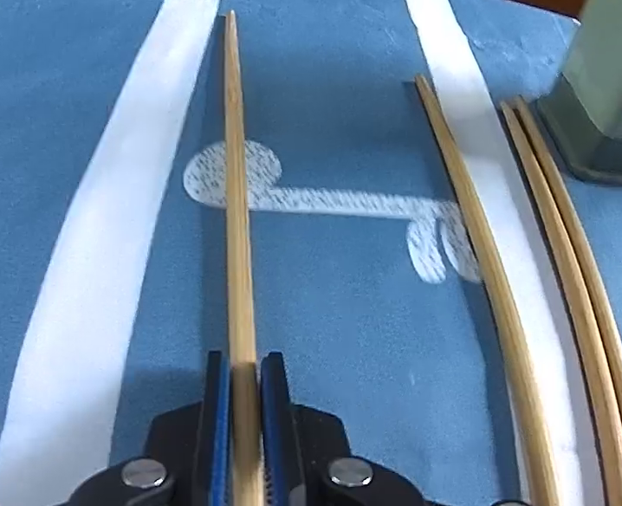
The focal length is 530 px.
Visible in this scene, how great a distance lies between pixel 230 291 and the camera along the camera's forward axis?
14.1cm

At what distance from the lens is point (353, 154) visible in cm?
19.1

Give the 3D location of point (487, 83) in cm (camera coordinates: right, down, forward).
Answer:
(8.7, -8.1, 23.9)

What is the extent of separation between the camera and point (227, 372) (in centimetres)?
11.7

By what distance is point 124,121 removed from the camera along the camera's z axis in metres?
0.185

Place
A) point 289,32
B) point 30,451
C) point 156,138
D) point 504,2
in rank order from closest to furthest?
point 30,451 < point 156,138 < point 289,32 < point 504,2

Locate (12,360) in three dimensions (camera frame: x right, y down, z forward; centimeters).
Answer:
(-7.7, 2.9, 12.2)

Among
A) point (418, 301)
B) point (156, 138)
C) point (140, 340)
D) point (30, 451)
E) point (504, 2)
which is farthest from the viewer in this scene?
point (504, 2)

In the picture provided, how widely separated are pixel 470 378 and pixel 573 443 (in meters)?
0.038

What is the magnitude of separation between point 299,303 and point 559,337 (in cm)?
8.4

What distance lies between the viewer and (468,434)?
131 mm

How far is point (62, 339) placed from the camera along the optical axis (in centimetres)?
12.9

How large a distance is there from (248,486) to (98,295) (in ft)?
0.221

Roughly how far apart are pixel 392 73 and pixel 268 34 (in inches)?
2.42

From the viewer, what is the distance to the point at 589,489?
0.406 feet

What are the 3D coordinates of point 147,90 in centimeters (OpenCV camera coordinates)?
(-6.4, -6.5, 19.8)

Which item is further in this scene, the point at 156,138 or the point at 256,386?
the point at 156,138

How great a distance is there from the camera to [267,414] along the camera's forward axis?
0.101 m

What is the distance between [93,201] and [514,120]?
0.567 ft

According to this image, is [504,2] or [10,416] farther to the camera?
[504,2]

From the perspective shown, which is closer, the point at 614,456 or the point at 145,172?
the point at 614,456

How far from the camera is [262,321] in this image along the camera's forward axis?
14.3 cm

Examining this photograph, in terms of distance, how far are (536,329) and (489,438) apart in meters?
0.042
